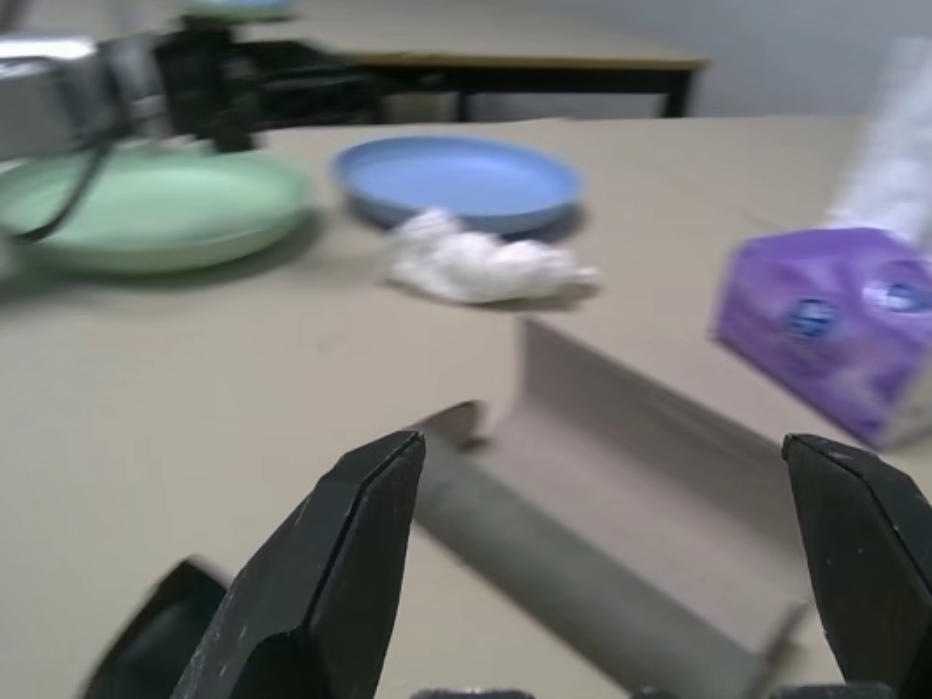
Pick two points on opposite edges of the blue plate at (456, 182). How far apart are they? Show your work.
Physical size ≈ 18.4 cm
Edge pixels: (337, 174), (578, 192)
Size in pixels = √((578 - 337)² + (192 - 174)²) = 242 px
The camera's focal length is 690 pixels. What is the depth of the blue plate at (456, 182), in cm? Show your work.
Distance = focal length · physical size / size in pixels = 690 · 18.4 / 242 = 52.5 cm
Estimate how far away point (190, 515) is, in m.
0.244
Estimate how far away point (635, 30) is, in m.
1.978
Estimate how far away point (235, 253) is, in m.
0.406
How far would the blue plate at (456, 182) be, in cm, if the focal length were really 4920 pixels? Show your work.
Distance = focal length · physical size / size in pixels = 4920 · 18.4 / 242 = 374.1 cm
